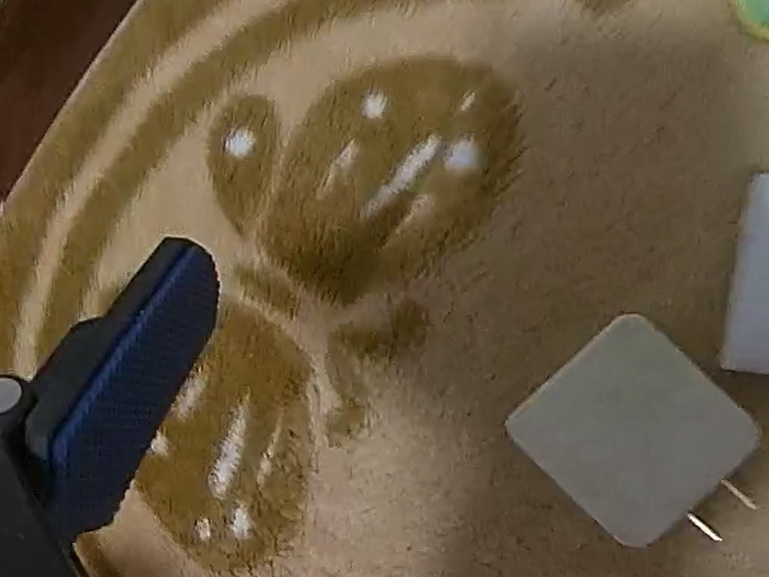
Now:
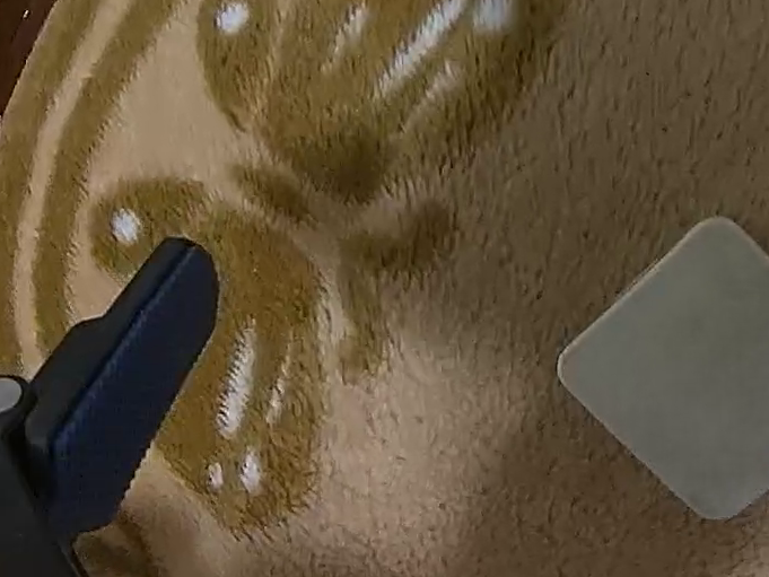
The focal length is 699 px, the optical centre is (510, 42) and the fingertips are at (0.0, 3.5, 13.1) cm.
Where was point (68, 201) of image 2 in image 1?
[76, 285]
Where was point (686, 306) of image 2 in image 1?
[606, 381]
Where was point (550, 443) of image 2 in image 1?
[499, 493]
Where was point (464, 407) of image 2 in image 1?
[428, 465]
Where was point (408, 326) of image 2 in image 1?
[385, 400]
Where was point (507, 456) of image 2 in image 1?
[463, 505]
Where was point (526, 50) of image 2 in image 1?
[488, 187]
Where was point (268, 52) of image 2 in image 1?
[270, 175]
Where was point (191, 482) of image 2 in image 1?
[178, 537]
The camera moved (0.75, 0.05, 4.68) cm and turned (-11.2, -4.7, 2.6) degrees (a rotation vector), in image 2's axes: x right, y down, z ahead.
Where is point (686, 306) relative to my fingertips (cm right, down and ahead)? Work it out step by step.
In image 1: (606, 381)
Lens distortion: too large to triangulate
Estimated depth: about 12.1 cm
Right of the camera: about 3.3 cm
Down from the camera: about 4.9 cm
From the fingertips = (right, down, depth) - fingertips = (3.3, 4.9, 12.1) - (0.0, 3.5, 13.1) = (3.3, 1.4, -1.0) cm
Between the fingers? maybe
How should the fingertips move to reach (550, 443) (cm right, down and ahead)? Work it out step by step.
In image 1: (499, 493)
Lens distortion: too large to triangulate
Estimated depth: about 14.0 cm
Right of the camera: about 0.9 cm
Down from the camera: about 9.1 cm
From the fingertips = (right, down, depth) - fingertips = (0.9, 9.1, 14.0) - (0.0, 3.5, 13.1) = (0.9, 5.6, 0.9) cm
Between the fingers? no
